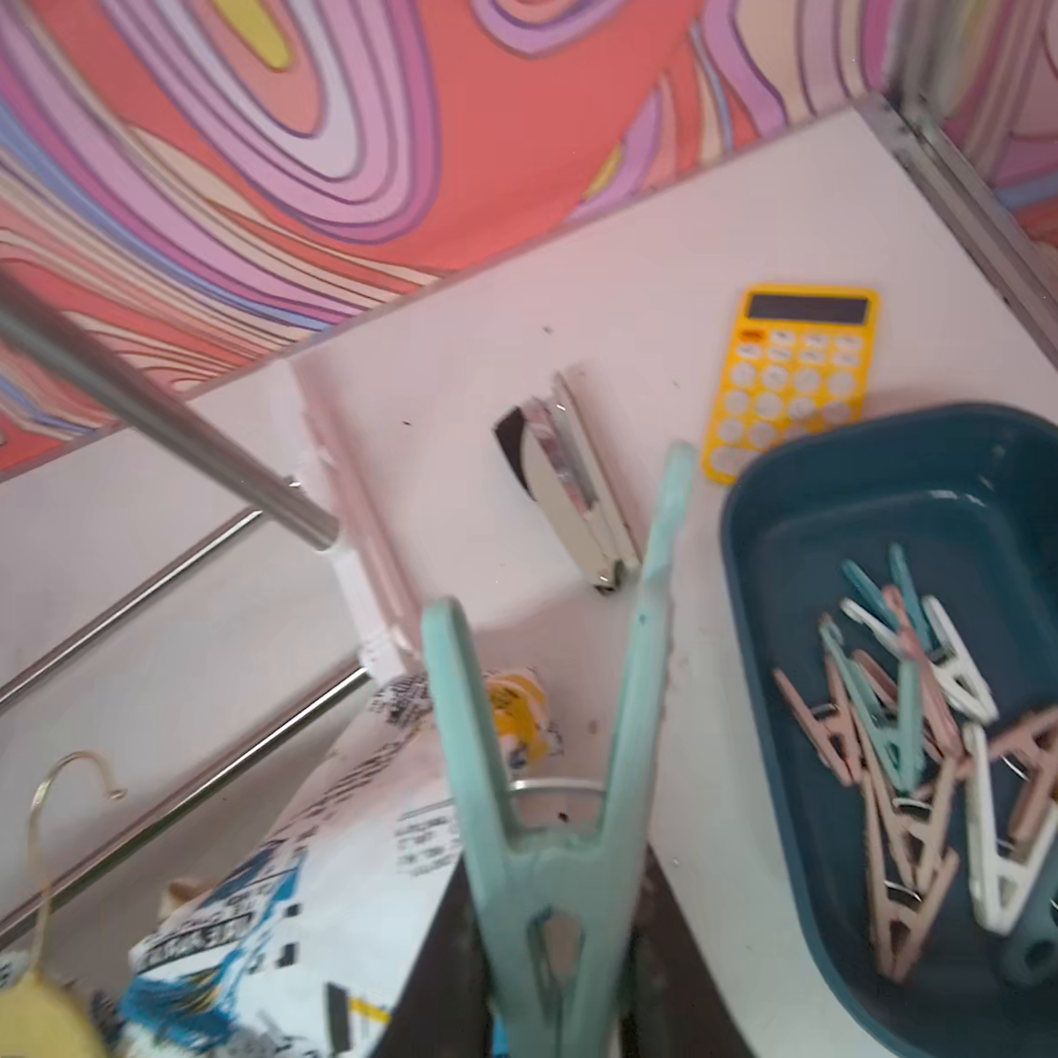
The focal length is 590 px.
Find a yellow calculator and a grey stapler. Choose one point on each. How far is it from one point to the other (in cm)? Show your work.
Yellow calculator: pixel (796, 376), depth ≈ 38.8 cm
Grey stapler: pixel (576, 485), depth ≈ 39.5 cm
Offset in the image plane ≈ 15.9 cm
Depth offset = 39.5 − 38.8 = 0.7 cm
Distance = √(offset in the image plane² + depth offset²) = √(15.9² + 0.7²) = 15.9 cm
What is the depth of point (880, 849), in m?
0.28
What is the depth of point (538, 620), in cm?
38.8
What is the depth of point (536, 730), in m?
0.29
